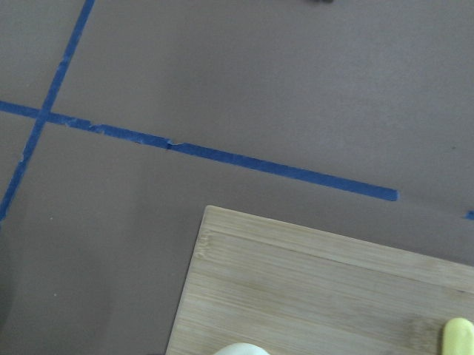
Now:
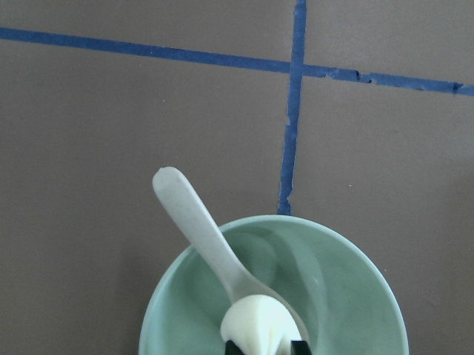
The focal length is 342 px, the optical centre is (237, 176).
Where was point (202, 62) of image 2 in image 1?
out of view
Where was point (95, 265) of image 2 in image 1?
out of view
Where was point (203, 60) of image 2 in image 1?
out of view
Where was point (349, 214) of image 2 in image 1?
[38, 242]
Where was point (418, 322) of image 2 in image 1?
[62, 342]
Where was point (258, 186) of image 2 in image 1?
out of view
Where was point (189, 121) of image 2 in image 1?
out of view
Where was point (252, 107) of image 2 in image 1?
out of view
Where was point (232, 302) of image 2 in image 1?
out of view
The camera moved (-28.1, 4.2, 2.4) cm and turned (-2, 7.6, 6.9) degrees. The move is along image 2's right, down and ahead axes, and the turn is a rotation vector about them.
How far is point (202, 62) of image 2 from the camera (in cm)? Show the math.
Same point in image 1: out of view, so can't triangulate
Estimated depth ≈ 26.6 cm
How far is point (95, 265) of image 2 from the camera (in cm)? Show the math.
Same point in image 1: out of view, so can't triangulate
Estimated depth ≈ 23.4 cm
